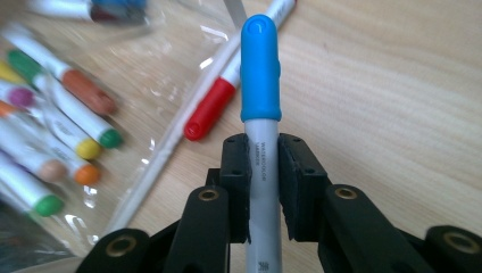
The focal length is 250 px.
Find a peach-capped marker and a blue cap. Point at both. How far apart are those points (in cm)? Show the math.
Peach-capped marker: pixel (77, 83), depth ~ 18.5 cm
Blue cap: pixel (259, 61), depth ~ 10.9 cm
Difference in the image plane ~ 13.1 cm
Depth difference = 18.5 - 10.9 = 7.6 cm
Distance = sqrt(difference in the image plane**2 + depth difference**2) = sqrt(13.1**2 + 7.6**2) = 15.1 cm
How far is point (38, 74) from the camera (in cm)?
19.4
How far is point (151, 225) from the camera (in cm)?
17.0
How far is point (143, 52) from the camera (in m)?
0.203
